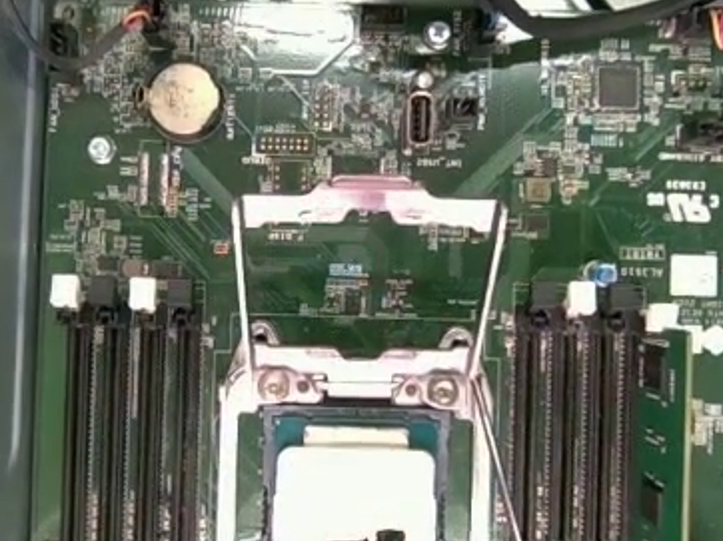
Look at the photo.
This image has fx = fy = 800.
Query: please estimate depth for the round coin battery located at <186, 102>
(in inches) Digits only.
Result: 8.6
Query: In this image, is the round coin battery located at <186, 102> narrower than 0.47 inches?
Result: No.
